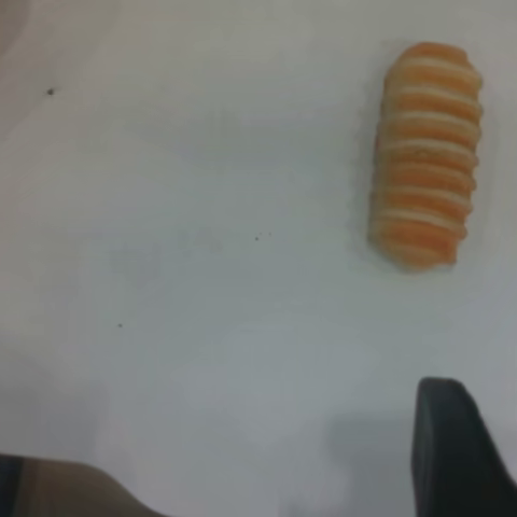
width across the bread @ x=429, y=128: 61 millimetres.
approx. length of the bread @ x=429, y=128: 144 millimetres.
